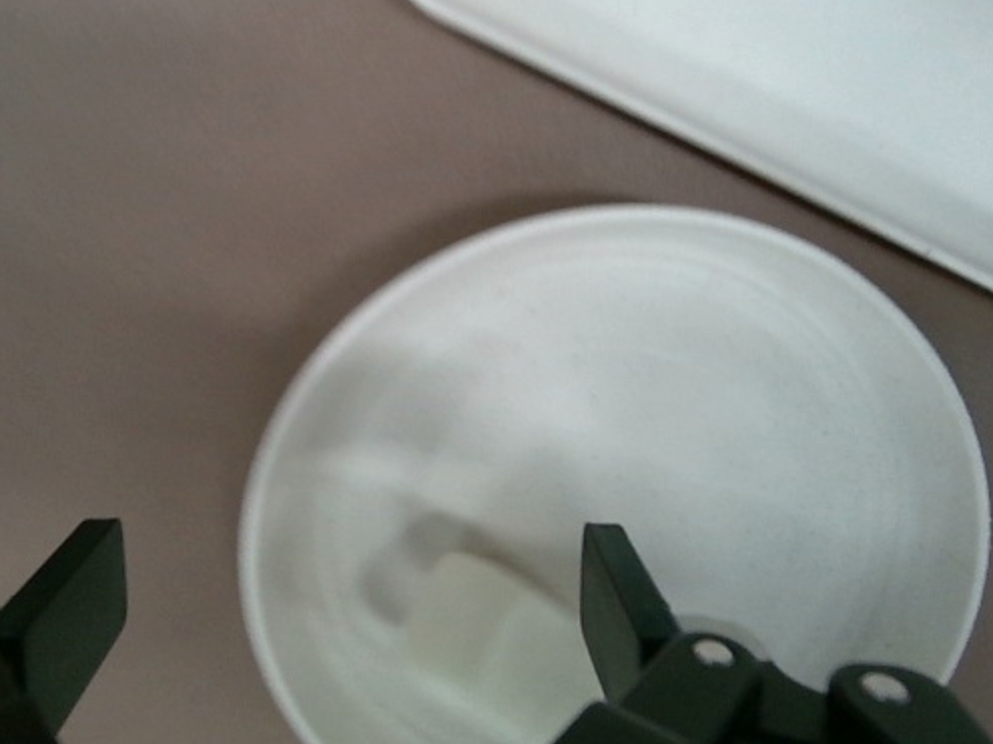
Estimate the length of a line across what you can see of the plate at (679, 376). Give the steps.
Real span ≈ 18.8 cm
Edges: (241, 529), (965, 410)
Span in pixels = √((965 - 241)² + (529 - 410)²) = 734 px
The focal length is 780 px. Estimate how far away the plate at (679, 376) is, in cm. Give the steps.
Depth = focal length · real span / span in pixels = 780 · 18.8 / 734 = 20.0 cm
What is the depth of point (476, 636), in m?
0.217
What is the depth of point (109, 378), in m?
0.223
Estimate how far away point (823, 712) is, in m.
0.099
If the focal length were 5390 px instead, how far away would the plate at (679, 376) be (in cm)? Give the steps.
Depth = focal length · real span / span in pixels = 5390 · 18.8 / 734 = 138.1 cm
